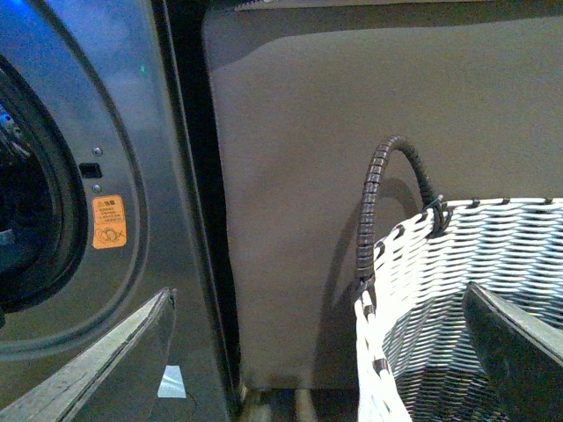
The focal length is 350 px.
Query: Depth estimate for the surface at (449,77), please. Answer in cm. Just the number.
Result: 29.0
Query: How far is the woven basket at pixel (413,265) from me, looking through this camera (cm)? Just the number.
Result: 33.7
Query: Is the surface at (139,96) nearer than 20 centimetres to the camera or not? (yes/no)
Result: No.
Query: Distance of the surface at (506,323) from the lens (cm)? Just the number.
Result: 8.2
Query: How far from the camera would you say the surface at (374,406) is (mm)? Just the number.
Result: 172
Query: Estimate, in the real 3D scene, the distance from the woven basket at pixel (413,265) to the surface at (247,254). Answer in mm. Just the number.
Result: 174
